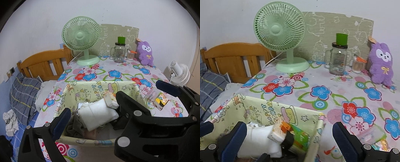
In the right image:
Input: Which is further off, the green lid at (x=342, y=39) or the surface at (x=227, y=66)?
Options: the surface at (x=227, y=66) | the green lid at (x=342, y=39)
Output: the surface at (x=227, y=66)
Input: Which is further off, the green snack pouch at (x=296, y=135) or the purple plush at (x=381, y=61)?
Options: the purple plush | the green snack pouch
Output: the purple plush
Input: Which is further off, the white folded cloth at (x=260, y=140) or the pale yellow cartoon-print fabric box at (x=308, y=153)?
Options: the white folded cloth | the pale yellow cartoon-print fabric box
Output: the white folded cloth
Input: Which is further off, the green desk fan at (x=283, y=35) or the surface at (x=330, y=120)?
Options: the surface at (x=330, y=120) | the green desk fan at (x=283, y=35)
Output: the green desk fan at (x=283, y=35)
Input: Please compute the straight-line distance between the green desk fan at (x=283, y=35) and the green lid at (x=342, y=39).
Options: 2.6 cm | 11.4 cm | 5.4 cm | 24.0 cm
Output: 24.0 cm
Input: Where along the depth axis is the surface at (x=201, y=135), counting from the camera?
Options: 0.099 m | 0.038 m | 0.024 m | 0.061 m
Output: 0.099 m
